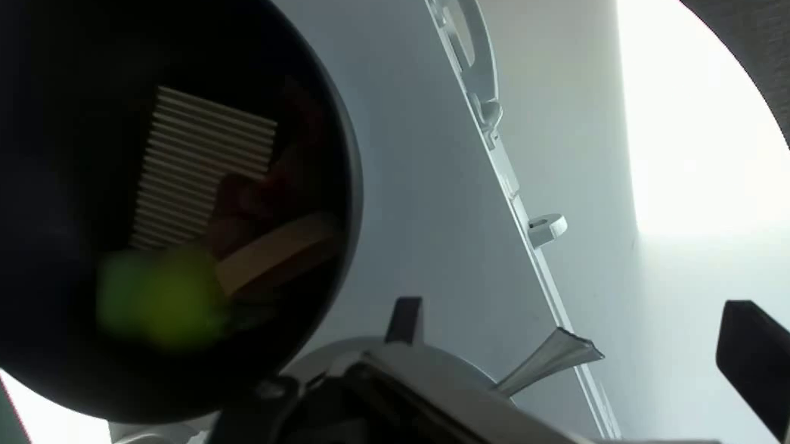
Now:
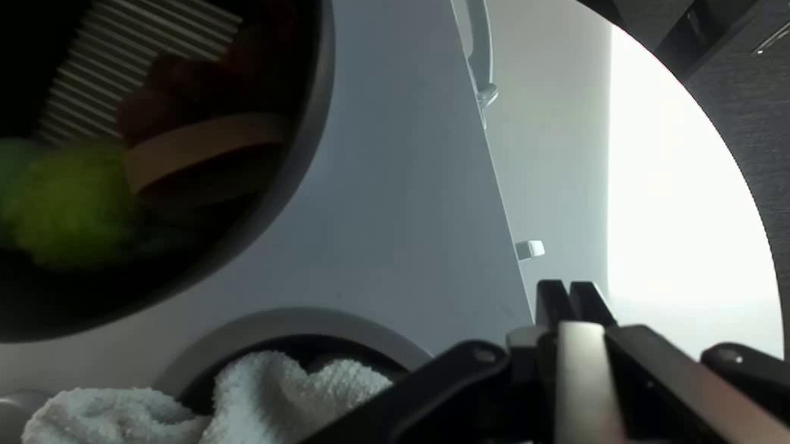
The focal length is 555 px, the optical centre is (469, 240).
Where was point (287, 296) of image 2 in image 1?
[351, 327]
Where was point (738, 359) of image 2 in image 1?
on the gripper
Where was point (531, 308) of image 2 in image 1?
[553, 313]
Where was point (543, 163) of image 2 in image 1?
[560, 114]
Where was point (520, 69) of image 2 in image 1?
[526, 23]
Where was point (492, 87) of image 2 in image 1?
[496, 106]
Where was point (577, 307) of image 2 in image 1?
on the gripper
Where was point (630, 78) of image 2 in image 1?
[637, 14]
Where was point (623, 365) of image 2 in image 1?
on the gripper
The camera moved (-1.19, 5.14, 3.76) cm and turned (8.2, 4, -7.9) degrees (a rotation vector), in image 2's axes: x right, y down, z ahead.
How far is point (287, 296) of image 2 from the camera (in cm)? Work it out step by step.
In image 1: (351, 327)
Lens distortion: small
Corrected for the turn = (351, 327) rotated by (-8.2, -4, 7.9) degrees = (288, 392)
Shift in y = 392 - 296 = 96 px
Pixels from centre = 392 - 240 = 152 px
Depth = (focal length * move down - pixels from centre * move ahead) / shift = (555 * 5.14 - 152 * 3.76) / 96 = (2852.7 - 571.52) / 96 = 2281.18 / 96 = 23.8 cm
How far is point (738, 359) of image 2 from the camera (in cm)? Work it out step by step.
In image 1: it moves with the camera, so can't triangulate
Depth by eye ≈ 11.9 cm
